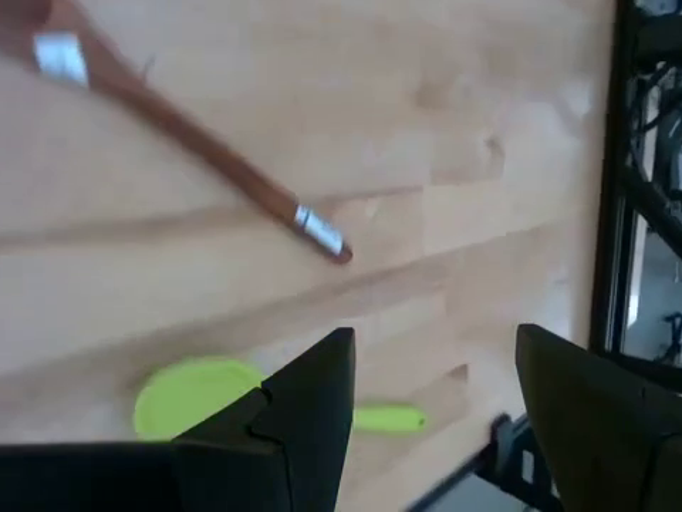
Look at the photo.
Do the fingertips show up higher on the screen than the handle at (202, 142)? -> no
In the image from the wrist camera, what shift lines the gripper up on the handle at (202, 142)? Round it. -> left by 9 centimetres, then up by 4 centimetres
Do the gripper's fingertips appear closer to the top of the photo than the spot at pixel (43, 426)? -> yes
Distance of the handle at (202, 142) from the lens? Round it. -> 18 centimetres
